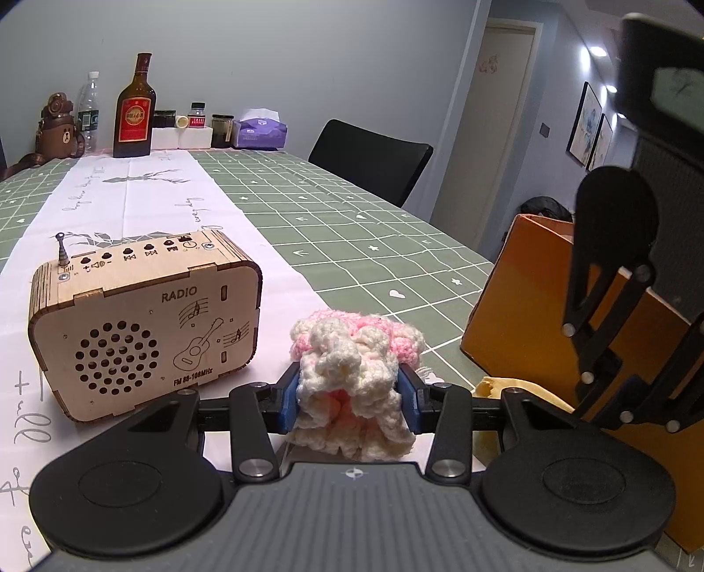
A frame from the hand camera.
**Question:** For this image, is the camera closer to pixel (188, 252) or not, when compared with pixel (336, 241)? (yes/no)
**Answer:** yes

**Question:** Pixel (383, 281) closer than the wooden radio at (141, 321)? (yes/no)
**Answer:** no

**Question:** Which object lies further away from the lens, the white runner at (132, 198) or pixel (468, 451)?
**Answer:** the white runner at (132, 198)

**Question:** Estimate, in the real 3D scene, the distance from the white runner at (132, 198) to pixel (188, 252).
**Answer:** approximately 338 mm

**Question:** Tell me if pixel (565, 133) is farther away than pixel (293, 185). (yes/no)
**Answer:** yes

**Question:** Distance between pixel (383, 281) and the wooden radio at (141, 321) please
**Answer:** approximately 232 mm

